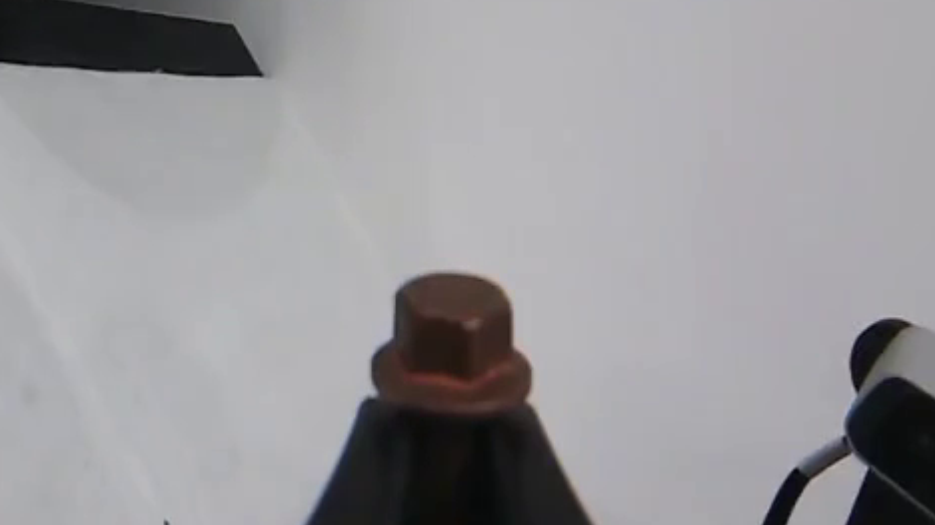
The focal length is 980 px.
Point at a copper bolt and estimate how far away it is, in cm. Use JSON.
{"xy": [450, 360], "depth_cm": 10.3}
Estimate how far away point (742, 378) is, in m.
0.513
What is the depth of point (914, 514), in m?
0.206
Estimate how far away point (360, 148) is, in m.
0.623
